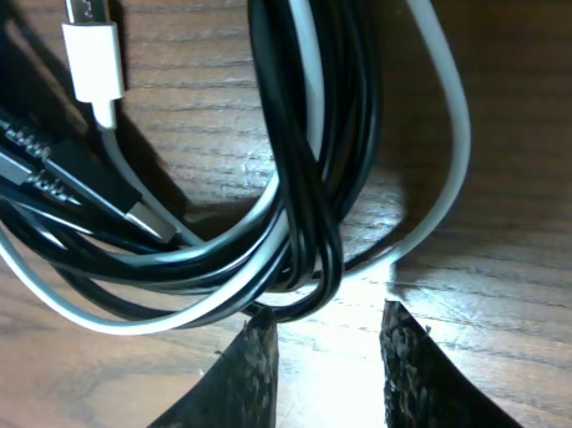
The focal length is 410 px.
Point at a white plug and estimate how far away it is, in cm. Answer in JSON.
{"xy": [87, 36], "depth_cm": 8.9}
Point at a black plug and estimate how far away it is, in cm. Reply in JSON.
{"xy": [89, 177], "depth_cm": 9.8}
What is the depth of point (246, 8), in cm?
8.2
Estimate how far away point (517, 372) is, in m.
0.105
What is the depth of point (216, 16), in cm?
8.4
